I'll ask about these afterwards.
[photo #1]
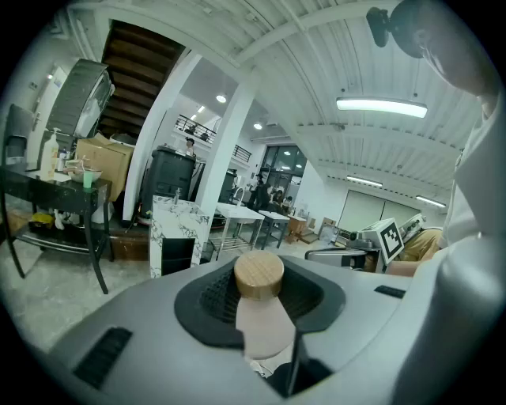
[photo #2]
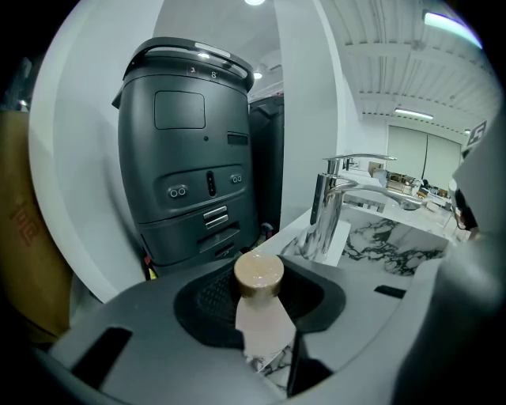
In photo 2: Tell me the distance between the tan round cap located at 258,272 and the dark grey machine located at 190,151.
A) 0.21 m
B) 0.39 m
B
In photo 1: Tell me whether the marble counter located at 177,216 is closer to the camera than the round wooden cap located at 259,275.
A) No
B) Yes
A
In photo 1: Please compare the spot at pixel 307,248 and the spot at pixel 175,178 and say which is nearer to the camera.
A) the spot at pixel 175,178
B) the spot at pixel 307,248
A
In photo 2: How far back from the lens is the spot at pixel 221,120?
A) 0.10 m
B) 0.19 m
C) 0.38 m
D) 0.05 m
C
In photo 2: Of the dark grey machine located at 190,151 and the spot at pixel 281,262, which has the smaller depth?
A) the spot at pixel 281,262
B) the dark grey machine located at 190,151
A
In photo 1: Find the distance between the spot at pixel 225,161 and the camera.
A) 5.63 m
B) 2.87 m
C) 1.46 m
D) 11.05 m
C
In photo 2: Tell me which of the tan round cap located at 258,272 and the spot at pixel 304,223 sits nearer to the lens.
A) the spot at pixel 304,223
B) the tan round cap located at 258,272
B
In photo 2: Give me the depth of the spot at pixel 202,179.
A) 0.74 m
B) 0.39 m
B
